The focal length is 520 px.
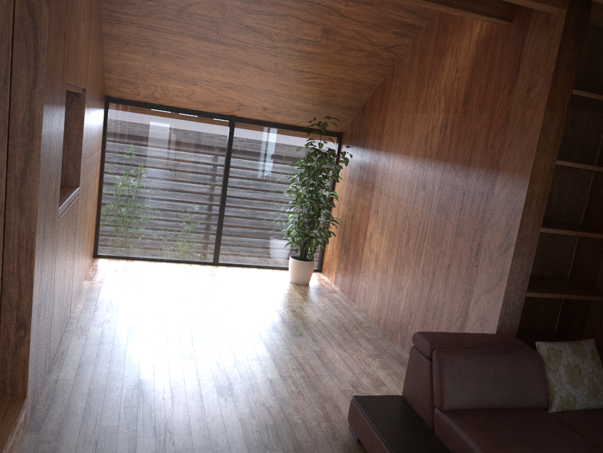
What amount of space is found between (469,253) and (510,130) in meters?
0.79

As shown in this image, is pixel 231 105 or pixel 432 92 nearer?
pixel 432 92

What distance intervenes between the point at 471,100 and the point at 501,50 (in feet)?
1.18

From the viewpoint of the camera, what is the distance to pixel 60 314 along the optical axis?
124 inches

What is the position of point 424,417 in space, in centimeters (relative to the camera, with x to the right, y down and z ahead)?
(56, 93, 258)

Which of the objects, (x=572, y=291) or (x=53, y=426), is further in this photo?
(x=572, y=291)

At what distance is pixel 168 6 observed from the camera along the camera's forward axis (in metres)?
3.82

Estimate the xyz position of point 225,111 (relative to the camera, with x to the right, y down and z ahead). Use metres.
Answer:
(-0.84, -1.17, 5.15)

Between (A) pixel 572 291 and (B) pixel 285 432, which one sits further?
(A) pixel 572 291

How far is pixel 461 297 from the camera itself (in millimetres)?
3315

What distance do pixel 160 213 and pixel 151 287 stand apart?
3.31 ft

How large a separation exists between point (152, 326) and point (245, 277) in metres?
1.62

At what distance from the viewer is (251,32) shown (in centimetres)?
410

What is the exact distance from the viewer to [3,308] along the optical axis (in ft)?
7.18

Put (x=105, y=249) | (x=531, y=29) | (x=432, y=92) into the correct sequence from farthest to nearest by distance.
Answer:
1. (x=105, y=249)
2. (x=432, y=92)
3. (x=531, y=29)

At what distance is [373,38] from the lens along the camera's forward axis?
420 cm

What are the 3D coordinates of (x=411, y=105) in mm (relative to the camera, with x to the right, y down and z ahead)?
(814, -986, 4171)

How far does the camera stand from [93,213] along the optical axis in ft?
15.4

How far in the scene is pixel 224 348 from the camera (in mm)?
3498

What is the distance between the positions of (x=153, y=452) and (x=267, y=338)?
1.51 meters

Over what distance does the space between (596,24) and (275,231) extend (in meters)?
3.58

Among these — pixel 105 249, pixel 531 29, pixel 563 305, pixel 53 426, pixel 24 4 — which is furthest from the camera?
pixel 105 249

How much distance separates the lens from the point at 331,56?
440 centimetres
